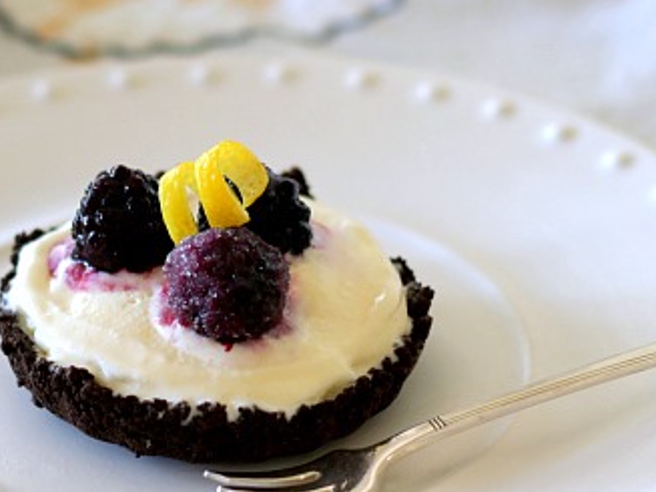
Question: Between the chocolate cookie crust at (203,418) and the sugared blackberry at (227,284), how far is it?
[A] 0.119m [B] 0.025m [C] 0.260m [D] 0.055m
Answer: [B] 0.025m

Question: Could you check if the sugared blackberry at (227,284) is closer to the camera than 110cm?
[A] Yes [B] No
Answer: [A] Yes

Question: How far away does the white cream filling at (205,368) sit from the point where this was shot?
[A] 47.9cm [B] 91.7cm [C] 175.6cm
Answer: [A] 47.9cm

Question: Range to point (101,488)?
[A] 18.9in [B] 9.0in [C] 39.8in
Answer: [A] 18.9in

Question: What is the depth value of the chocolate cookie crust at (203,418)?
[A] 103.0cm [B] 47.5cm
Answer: [B] 47.5cm

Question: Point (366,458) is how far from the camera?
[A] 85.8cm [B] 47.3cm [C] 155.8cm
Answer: [B] 47.3cm

